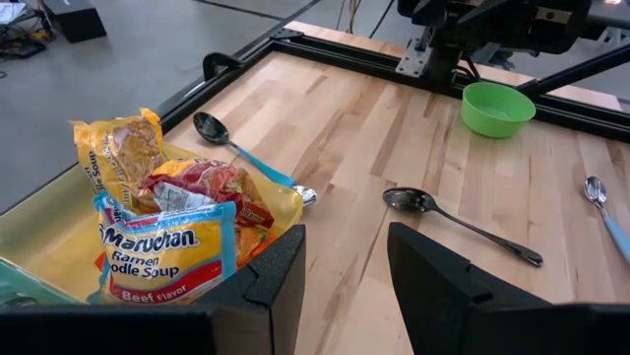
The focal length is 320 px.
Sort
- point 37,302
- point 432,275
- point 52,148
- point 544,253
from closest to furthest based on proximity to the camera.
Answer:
point 432,275, point 37,302, point 544,253, point 52,148

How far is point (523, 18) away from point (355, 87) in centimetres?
36.8

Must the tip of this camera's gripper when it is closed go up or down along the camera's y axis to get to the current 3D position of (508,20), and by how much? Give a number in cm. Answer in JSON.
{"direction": "up", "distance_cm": 16.8}

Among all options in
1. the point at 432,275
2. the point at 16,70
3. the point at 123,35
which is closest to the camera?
the point at 432,275

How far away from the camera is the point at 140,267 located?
9.48 inches

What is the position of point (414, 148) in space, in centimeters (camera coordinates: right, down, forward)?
(15.6, -5.1, 51.3)

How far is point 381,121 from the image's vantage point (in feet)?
1.84

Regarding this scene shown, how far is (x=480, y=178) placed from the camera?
18.64 inches

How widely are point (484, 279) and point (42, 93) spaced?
286.3 centimetres

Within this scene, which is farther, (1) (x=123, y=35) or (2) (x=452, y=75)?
(1) (x=123, y=35)

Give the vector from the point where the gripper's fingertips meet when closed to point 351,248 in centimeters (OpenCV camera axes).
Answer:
(3.0, 6.2, 26.8)

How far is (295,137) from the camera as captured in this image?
20.31 inches

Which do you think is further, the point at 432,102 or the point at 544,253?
the point at 432,102

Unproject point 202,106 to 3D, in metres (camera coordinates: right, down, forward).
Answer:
(-0.202, -0.128, 0.557)

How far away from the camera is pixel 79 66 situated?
7.852 ft

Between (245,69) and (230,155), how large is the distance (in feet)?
0.84

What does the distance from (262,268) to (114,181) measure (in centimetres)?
34.5

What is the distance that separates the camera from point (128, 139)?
34.3cm

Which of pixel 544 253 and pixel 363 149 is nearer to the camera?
pixel 544 253

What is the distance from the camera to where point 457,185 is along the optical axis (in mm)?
461

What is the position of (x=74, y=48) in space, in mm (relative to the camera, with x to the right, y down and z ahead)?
(-1991, -1073, 2577)

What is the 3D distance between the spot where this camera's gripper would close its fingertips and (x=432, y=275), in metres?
0.04

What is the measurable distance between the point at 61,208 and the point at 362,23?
2743 mm

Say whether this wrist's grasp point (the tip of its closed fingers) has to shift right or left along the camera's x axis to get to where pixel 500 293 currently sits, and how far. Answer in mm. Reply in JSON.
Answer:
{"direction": "right", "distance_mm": 25}

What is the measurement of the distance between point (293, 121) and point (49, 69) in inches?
107.89

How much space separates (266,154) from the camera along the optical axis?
1.584ft

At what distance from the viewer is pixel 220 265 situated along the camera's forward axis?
0.27m
